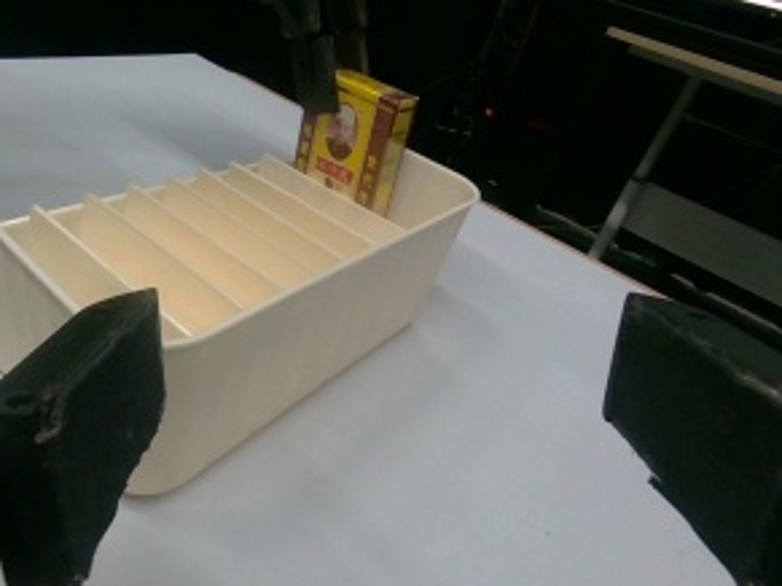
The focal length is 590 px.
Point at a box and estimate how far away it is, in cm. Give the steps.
Position in the image: (353, 141)
Edges: (335, 186), (378, 84)
Size in the image = √((378 - 335)² + (186 - 84)²) = 111 px
Actual size ≈ 6.2 cm
Distance from the camera = focal length × actual size / size in the image = 590 × 6.2 / 111 = 33.0 cm
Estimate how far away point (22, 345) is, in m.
0.222
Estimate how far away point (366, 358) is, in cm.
33.3
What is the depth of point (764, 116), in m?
1.652
